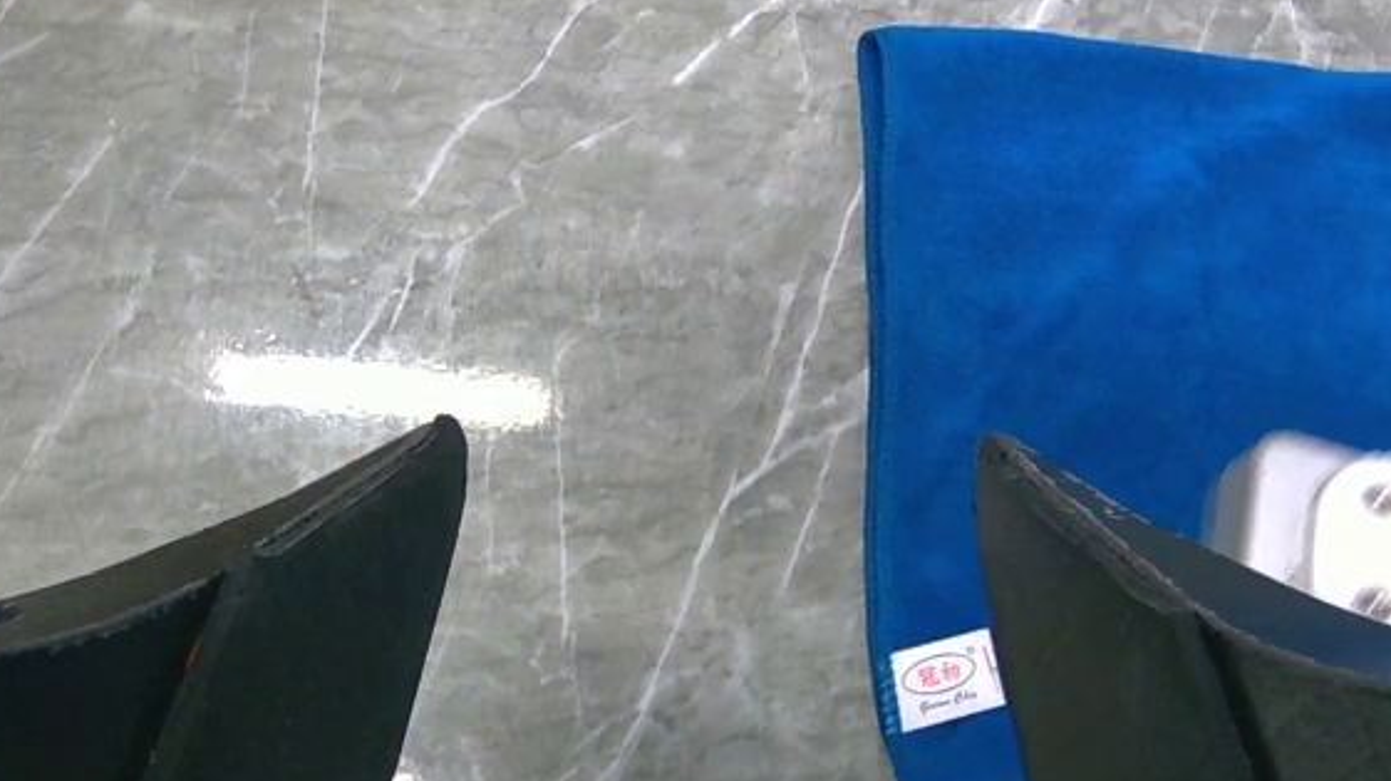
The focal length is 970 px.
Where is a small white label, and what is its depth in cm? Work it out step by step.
Pixel: (948, 678)
Edges: (935, 644), (955, 718)
Span in pixels = sqrt((955 - 935)**2 + (718 - 644)**2) = 77 px
Physical span ~ 2.6 cm
Distance from the camera = focal length * physical span / span in pixels = 970 * 2.6 / 77 = 32.8 cm
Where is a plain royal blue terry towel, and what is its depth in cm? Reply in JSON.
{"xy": [1151, 256], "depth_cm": 38.2}
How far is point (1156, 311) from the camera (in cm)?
37.7
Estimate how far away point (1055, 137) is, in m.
0.383
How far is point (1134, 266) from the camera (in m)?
0.380
